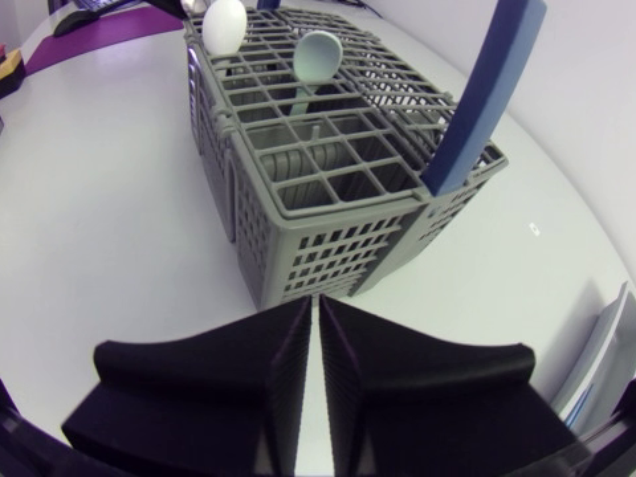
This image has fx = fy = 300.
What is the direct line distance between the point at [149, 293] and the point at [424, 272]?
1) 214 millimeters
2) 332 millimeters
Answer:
1
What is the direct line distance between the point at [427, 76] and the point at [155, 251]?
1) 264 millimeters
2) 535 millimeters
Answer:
2
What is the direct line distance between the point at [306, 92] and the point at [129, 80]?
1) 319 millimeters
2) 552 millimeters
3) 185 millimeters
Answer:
1
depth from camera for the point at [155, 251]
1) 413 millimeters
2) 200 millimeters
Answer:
2
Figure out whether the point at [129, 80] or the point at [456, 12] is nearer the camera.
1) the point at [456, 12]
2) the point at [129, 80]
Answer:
2
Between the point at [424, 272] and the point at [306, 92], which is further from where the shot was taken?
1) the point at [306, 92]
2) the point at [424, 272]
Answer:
2
